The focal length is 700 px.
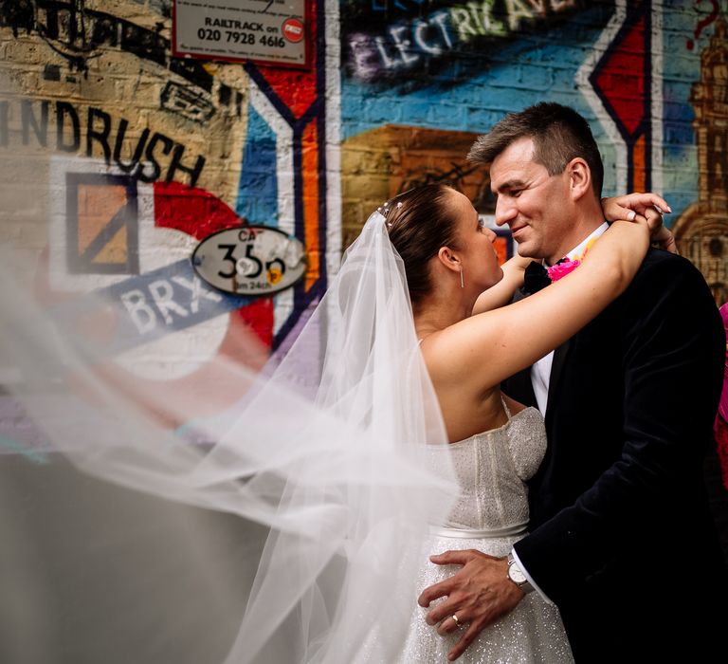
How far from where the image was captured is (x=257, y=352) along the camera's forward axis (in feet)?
10.9

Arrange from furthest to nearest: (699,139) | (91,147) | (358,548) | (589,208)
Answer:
(699,139) > (91,147) > (589,208) > (358,548)

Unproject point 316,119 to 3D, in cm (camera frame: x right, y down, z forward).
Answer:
(-23, -102, 339)

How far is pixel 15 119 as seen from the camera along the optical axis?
3.00 m

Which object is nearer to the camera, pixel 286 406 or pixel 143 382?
pixel 286 406

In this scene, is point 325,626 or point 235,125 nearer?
point 325,626

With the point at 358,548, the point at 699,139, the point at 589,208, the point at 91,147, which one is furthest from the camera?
the point at 699,139

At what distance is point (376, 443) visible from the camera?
156 centimetres

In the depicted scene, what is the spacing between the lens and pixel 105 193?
3.11 metres

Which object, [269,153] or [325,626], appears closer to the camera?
[325,626]

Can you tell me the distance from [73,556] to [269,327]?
129 cm

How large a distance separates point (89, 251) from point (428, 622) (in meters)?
2.29

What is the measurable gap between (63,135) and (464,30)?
2.00 meters

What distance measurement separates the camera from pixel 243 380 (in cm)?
329

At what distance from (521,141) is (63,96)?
6.97 feet

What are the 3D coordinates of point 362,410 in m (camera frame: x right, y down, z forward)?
(0.00, 0.18, 1.61)

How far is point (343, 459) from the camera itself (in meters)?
1.59

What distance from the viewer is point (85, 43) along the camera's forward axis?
3.05 metres

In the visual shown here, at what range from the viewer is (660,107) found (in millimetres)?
3883

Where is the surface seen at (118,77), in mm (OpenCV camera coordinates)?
(-1086, -1124, 3107)

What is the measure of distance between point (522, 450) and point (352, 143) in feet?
7.29

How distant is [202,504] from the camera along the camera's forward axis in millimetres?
2428

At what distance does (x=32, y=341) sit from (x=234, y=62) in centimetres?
175
